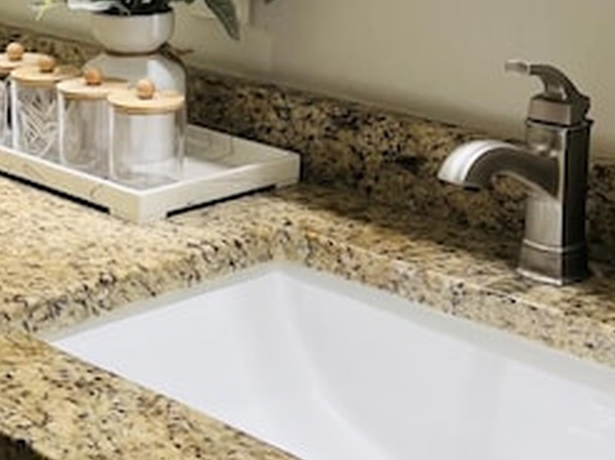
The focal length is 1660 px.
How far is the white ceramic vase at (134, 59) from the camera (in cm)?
160.0
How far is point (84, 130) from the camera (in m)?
1.575
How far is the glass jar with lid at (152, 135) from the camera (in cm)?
152.8
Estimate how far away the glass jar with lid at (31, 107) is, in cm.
162.7
